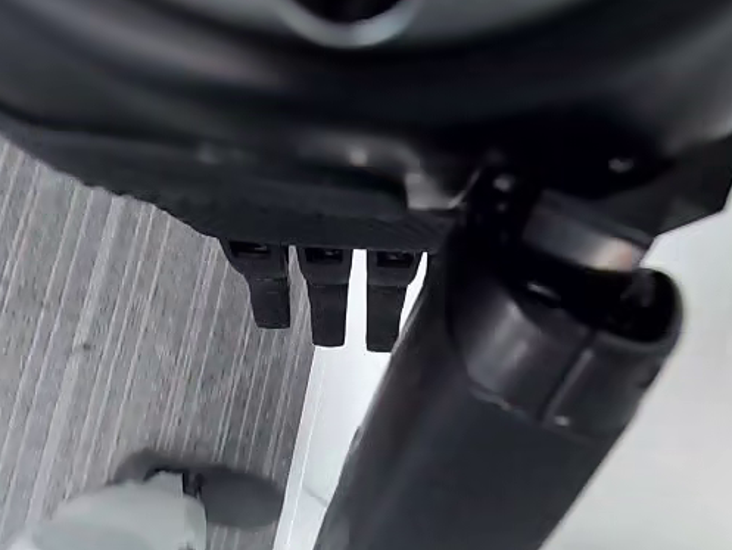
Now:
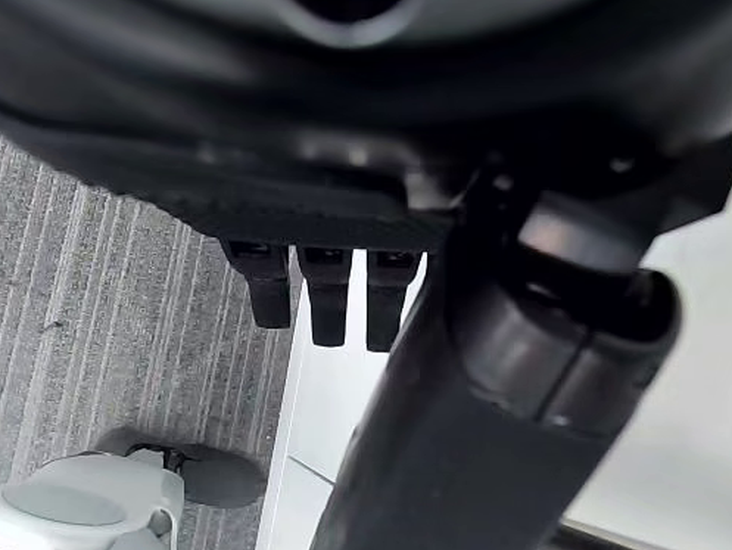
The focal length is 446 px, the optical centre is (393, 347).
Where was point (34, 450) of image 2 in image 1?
[56, 470]
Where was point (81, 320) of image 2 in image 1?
[108, 343]
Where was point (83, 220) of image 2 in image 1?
[114, 243]
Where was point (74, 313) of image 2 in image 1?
[101, 335]
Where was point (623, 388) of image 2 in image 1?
on the gripper
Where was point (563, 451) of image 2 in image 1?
on the gripper
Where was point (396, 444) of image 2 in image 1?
on the gripper
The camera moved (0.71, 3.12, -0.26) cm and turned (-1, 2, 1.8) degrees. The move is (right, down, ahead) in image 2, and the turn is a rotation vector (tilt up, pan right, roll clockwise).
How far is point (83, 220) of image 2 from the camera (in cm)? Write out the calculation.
In image 1: (114, 243)
Lens distortion: small
Corrected for the turn = (114, 243) rotated by (1, -2, -1.8) degrees = (87, 242)
Disparity in y = 242 - 220 = 22 px
Pixels from centre = 242 - 347 = -105 px
Depth = (focal length * move down - pixels from centre * move ahead) / disparity = (446 * 3.12 - (-105) * (-0.26)) / 22 = (1391.52 - 27.3) / 22 = 1364.22 / 22 = 62.0 cm
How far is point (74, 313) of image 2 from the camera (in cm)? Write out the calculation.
In image 1: (101, 335)
Lens distortion: small
Corrected for the turn = (101, 335) rotated by (1, -2, -1.8) degrees = (78, 336)
Disparity in y = 336 - 313 = 23 px
Pixels from centre = 336 - 347 = -11 px
Depth = (focal length * move down - pixels from centre * move ahead) / disparity = (446 * 3.12 - (-11) * (-0.26)) / 23 = (1391.52 - 2.86) / 23 = 1388.66 / 23 = 60.4 cm
